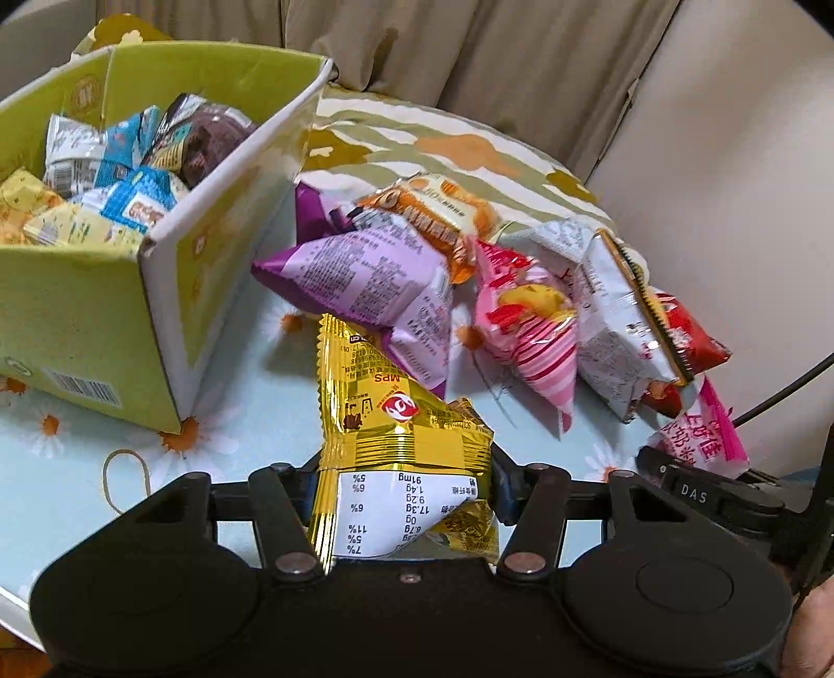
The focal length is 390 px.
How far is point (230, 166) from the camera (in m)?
0.126
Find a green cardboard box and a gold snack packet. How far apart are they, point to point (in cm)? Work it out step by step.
Green cardboard box: pixel (117, 333), depth ≈ 11.1 cm
Gold snack packet: pixel (404, 457), depth ≈ 11.5 cm
Offset in the image plane ≈ 11.2 cm
Depth offset = 11.5 − 11.1 = 0.4 cm
Total distance = √(offset in the image plane² + depth offset²) = √(11.2² + 0.4²) = 11.2 cm
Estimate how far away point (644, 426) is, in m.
0.295
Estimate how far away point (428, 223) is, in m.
0.285
